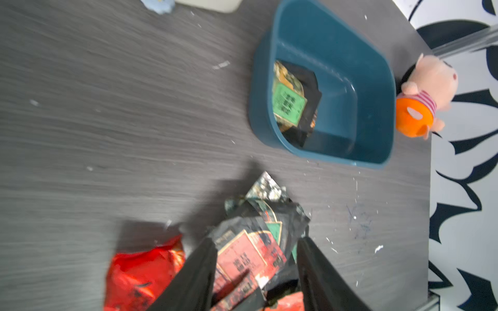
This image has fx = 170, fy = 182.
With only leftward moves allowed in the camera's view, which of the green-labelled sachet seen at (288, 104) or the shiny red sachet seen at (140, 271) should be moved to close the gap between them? The green-labelled sachet
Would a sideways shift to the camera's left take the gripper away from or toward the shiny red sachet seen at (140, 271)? Toward
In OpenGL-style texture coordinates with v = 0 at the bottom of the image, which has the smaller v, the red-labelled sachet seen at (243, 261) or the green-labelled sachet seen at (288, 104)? The red-labelled sachet
